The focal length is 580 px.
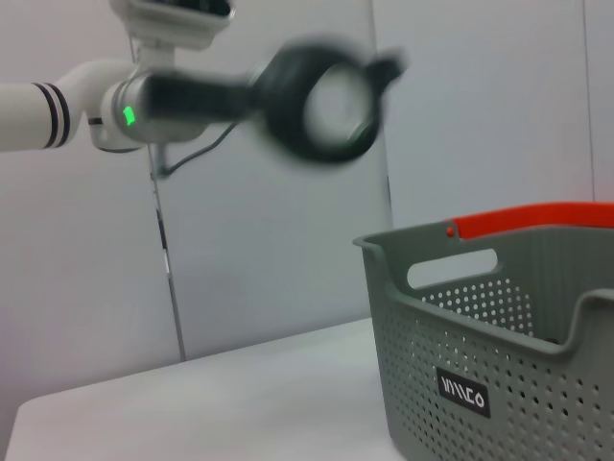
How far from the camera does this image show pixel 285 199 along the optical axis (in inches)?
36.52

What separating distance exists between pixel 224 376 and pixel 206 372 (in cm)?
4.1

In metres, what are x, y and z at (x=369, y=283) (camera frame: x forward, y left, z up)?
(0.525, -0.052, -0.047)

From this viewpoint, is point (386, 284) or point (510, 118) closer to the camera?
point (386, 284)

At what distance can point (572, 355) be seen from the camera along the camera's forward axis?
1.003 feet

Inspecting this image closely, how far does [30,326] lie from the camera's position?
2.755 feet

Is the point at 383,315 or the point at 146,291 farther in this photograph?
the point at 146,291

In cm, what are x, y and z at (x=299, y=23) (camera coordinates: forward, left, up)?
(90.5, 2.0, 32.3)

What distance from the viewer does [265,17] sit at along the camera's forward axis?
2.919 ft

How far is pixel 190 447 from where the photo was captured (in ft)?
1.977

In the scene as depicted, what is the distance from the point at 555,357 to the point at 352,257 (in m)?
0.657

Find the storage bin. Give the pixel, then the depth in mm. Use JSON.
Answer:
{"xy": [500, 365], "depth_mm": 359}

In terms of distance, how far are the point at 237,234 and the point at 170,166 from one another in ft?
0.476

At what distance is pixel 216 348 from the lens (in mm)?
915

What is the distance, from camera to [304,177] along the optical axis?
932 mm

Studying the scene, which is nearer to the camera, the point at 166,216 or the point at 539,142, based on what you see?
the point at 539,142

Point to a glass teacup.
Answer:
(332,101)

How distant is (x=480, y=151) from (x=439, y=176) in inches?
3.73

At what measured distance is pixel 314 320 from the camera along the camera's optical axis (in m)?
0.956
